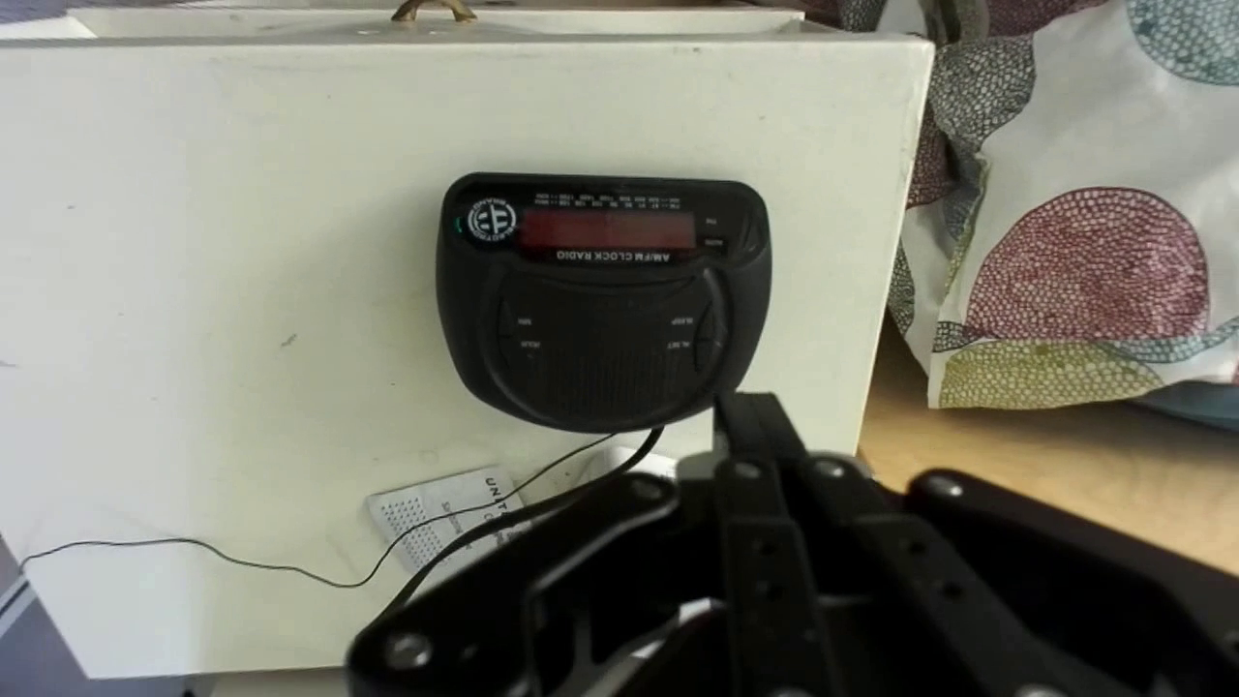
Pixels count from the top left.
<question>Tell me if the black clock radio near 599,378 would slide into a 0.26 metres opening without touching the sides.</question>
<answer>yes</answer>
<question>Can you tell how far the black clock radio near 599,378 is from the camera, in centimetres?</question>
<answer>It's about 28.8 centimetres away.</answer>
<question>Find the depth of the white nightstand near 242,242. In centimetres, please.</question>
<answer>Its depth is about 30.4 centimetres.</answer>
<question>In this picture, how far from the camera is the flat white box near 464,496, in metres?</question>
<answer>Around 0.374 metres.</answer>
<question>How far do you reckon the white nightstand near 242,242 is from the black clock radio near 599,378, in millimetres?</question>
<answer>approx 164 millimetres</answer>
